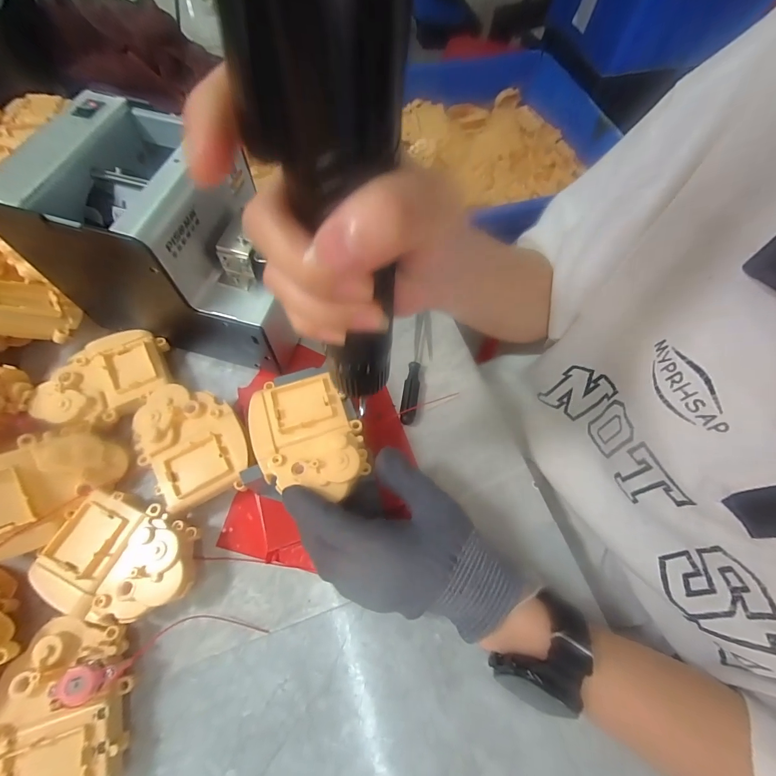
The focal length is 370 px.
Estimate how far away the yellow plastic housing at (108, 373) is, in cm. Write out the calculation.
Opposite edges: (49, 424), (161, 337)
Actual size ≈ 11.7 cm
Size in the image = √((161 - 49)² + (424 - 337)²) = 142 px
Distance = focal length · actual size / size in the image = 370 · 11.7 / 142 = 30.5 cm
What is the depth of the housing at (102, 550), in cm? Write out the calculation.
Opposite edges: (28, 570), (194, 571)
Actual size ≈ 11.7 cm
Size in the image = √((194 - 28)² + (571 - 570)²) = 166 px
Distance = focal length · actual size / size in the image = 370 · 11.7 / 166 = 26.1 cm
